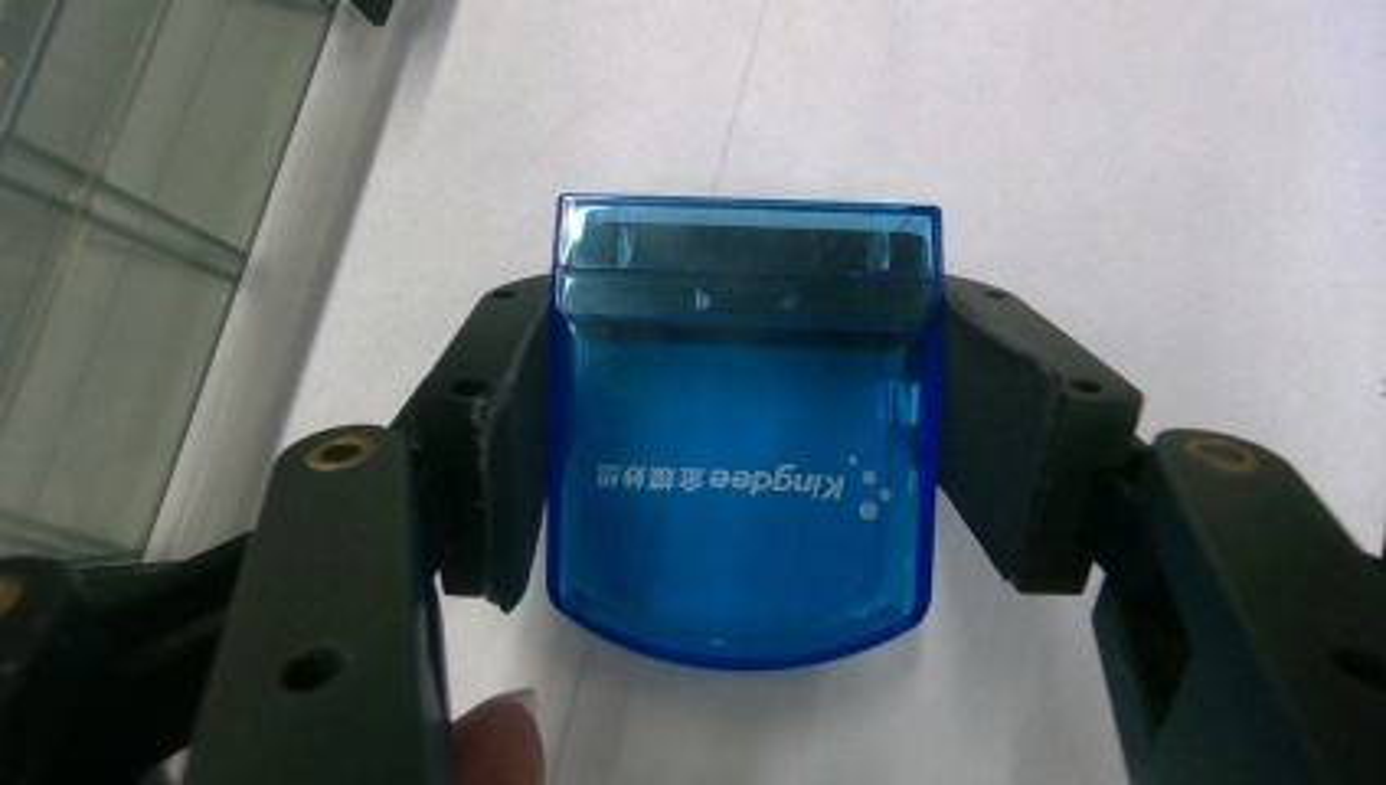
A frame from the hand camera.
Would you mind estimating how wide the small blue translucent box is?
[a] 0.046 m [b] 0.066 m
Answer: [a]
Depth reading at the small blue translucent box?
[a] 0.051 m [b] 0.084 m
Answer: [b]
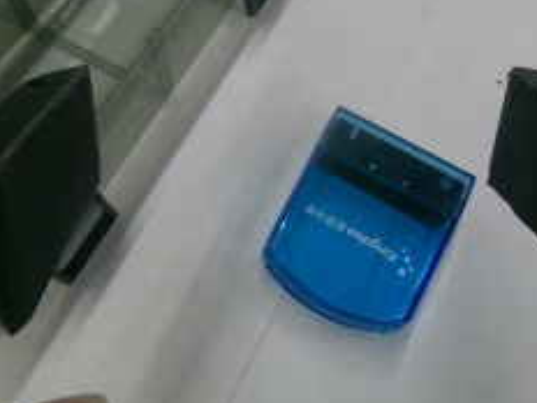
Depth reading at the small blue translucent box?
[a] 0.078 m [b] 0.304 m [c] 0.600 m [d] 0.154 m
Answer: [d]
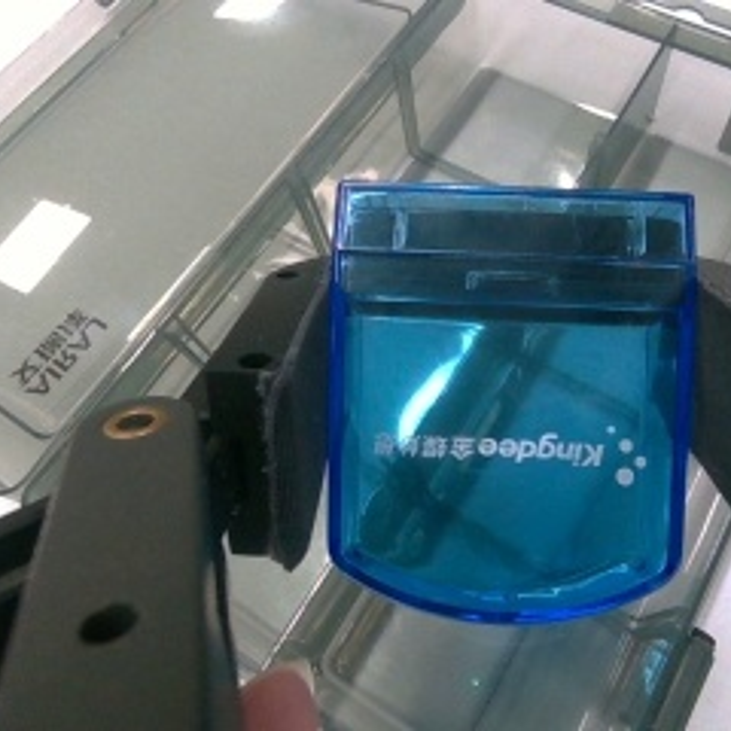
Depth reading at the small blue translucent case?
[a] 0.085 m [b] 0.296 m [c] 0.158 m
Answer: [a]
